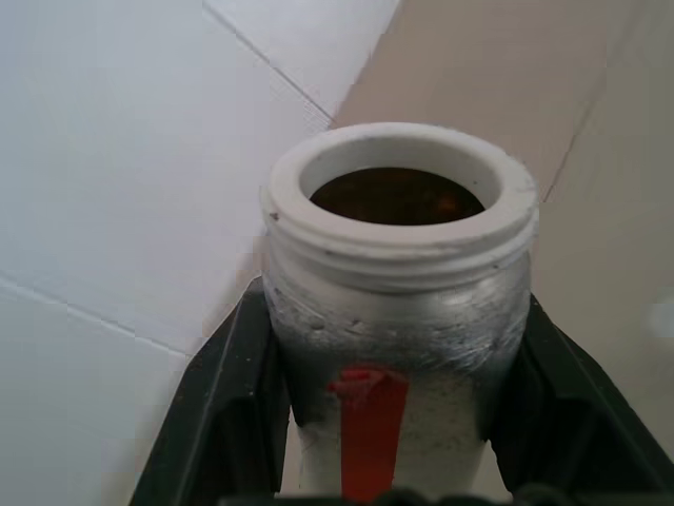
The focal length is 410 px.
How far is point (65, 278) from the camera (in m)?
0.502
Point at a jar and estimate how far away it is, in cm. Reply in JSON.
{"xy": [424, 303], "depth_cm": 5.4}
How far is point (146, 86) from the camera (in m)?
0.516
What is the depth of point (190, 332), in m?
0.586
